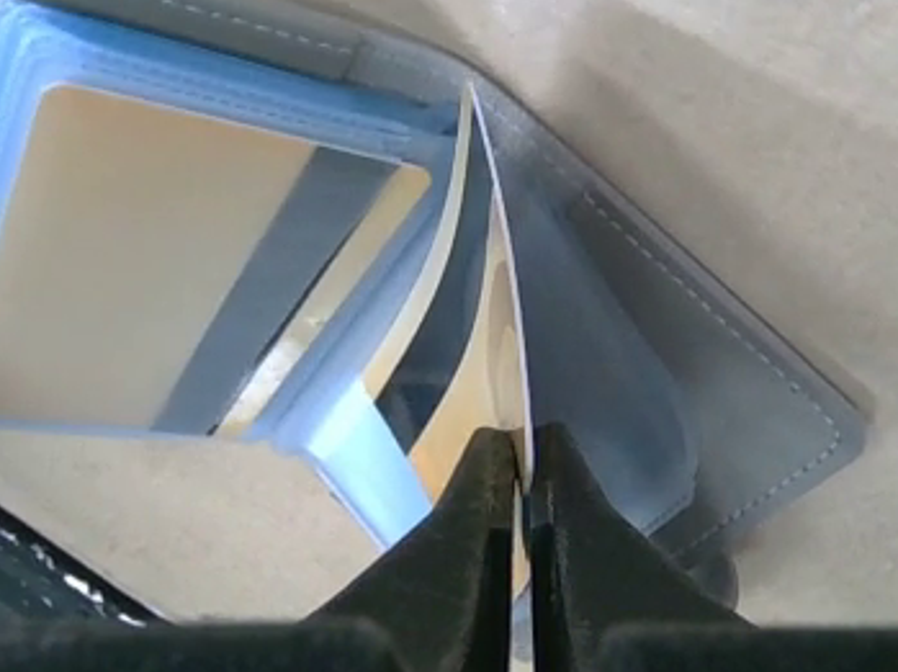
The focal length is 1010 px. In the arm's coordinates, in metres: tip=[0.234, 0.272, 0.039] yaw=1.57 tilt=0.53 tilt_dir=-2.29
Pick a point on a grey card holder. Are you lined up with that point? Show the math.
Grey card holder: pixel (747, 423)
Where the gripper would land: (588, 353)
Gap right in the picture ≈ 0.027 m
Gap up in the picture ≈ -0.008 m
Picture right, in the arm's axes = (cos(yaw), sin(yaw)) = (cos(1.57), sin(1.57)) = (0.001, 1.000)
Picture up, in the arm's axes = (-sin(yaw), cos(yaw)) = (-1.000, 0.001)
Move = gap right × picture right + gap up × picture up = 0.027 × (0.001, 1.000) + (-0.008) × (-1.000, 0.001) = (0.008, 0.027) m
Target = tip + move = (0.234, 0.272) + (0.008, 0.027) = (0.242, 0.299) m
Distance to move = √(0.008² + 0.027²) = 0.028 m
Lined up (within 0.02 m)? 0.028 ≥ 0.02, so no
